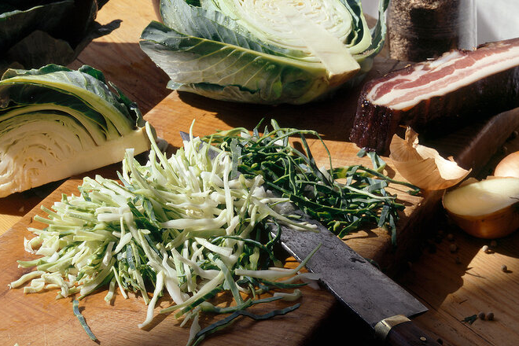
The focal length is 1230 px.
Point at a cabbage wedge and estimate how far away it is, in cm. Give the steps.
Location: (263, 34)
Edge pixels: (142, 34), (384, 33)
Size in pixels = √((384 − 142)² + (34 − 33)²) = 242 px
Physical size ≈ 19.1 cm
Distance = focal length × physical size / size in pixels = 1230 × 19.1 / 242 = 97.1 cm
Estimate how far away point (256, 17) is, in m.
0.989
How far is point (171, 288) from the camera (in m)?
0.799
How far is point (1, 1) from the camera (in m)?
1.007
